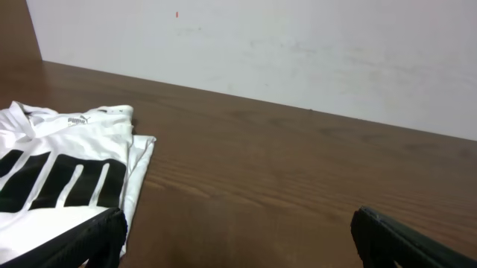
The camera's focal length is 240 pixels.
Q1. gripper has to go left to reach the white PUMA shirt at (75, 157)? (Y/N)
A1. Y

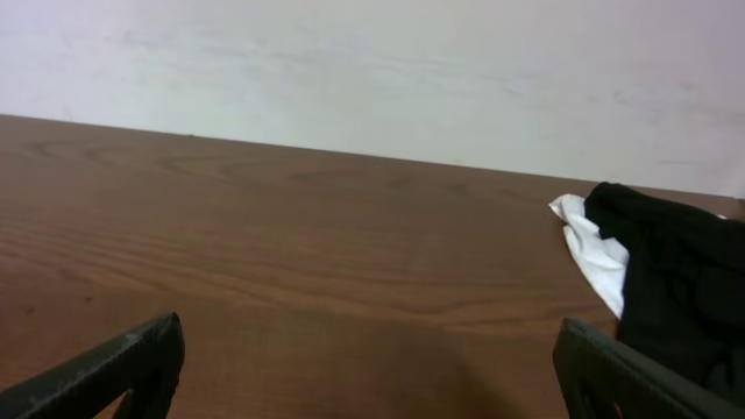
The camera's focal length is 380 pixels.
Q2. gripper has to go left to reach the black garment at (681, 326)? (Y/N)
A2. N

